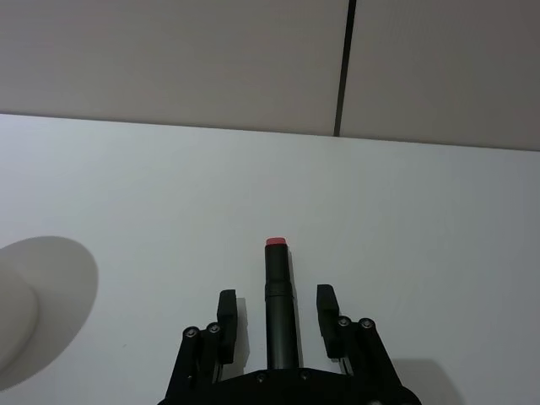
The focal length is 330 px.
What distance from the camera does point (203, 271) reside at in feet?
0.694

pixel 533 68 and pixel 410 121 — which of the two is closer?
pixel 533 68

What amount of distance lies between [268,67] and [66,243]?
0.191 meters

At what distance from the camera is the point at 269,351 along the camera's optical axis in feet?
0.503

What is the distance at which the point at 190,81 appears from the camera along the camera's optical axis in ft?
0.868

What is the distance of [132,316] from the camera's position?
7.78 inches

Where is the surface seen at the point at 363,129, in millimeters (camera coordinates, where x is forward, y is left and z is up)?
(269, -78, 59)

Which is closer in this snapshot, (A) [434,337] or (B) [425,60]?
(A) [434,337]

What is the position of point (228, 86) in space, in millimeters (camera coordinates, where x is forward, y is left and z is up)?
(262, 31, 92)

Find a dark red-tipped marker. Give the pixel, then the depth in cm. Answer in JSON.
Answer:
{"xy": [278, 270], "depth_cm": 17.2}

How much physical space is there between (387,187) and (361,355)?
0.140 meters

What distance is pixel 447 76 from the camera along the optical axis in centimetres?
22.2

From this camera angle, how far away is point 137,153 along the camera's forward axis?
273 millimetres

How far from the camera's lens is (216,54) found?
24.1cm

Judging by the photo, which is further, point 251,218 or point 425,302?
point 251,218

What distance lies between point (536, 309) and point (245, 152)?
211 millimetres

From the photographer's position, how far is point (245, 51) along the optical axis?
234 millimetres

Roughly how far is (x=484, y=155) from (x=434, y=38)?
0.310ft
